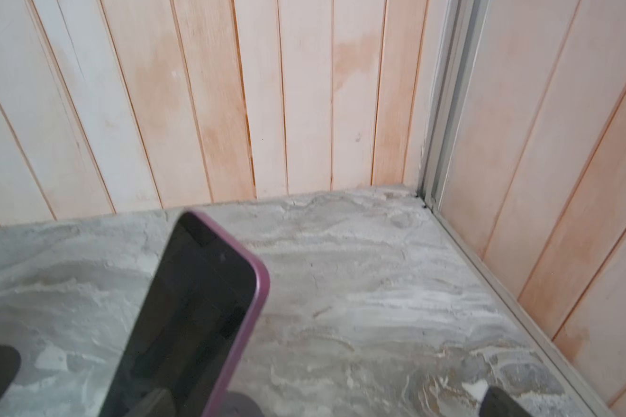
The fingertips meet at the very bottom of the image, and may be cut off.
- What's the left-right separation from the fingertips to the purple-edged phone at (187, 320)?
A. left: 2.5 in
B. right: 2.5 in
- A
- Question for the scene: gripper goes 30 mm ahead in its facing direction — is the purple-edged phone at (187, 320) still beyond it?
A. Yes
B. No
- A
